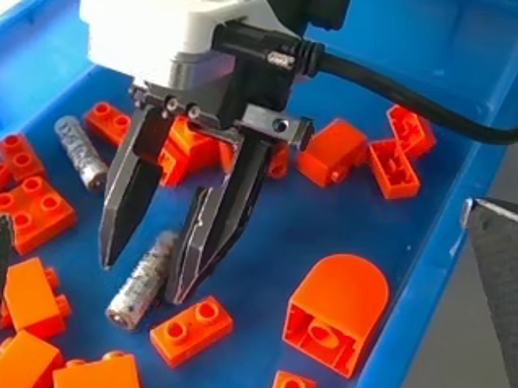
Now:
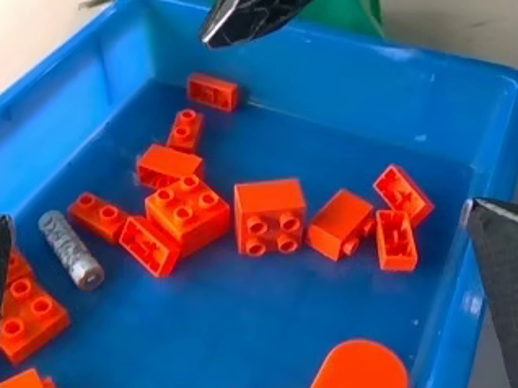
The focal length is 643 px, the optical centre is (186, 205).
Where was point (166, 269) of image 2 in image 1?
[173, 178]
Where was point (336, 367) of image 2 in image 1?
[320, 276]
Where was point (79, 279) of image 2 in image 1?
[88, 181]
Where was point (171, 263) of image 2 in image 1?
[178, 173]
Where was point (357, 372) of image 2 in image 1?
[340, 282]
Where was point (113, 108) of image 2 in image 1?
hidden
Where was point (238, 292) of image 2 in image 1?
hidden
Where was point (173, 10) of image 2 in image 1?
out of view
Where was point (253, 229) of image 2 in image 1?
hidden
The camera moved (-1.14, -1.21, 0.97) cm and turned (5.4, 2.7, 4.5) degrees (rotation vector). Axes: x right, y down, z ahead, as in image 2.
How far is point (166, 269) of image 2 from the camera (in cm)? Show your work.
In image 1: (173, 178)
Lens distortion: small
Corrected for the turn = (173, 178) rotated by (-5.4, -2.7, -4.5) degrees = (143, 241)
Disparity in y = 241 - 269 = -28 px
Pixels from centre = 241 - 205 = 36 px
Depth = (focal length * move down - pixels from centre * move ahead) / disparity = (643 * (-1.21) - 36 * 0.97) / (-28) = (-778.03 - 34.92) / (-28) = -812.95 / (-28) = 29.0 cm
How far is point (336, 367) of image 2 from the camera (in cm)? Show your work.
In image 1: (320, 276)
Lens distortion: small
Corrected for the turn = (320, 276) rotated by (-5.4, -2.7, -4.5) degrees = (298, 328)
Disparity in y = 328 - 367 = -39 px
Pixels from centre = 328 - 205 = 123 px
Depth = (focal length * move down - pixels from centre * move ahead) / disparity = (643 * (-1.21) - 123 * 0.97) / (-39) = (-778.03 - 119.31) / (-39) = -897.34 / (-39) = 23.0 cm
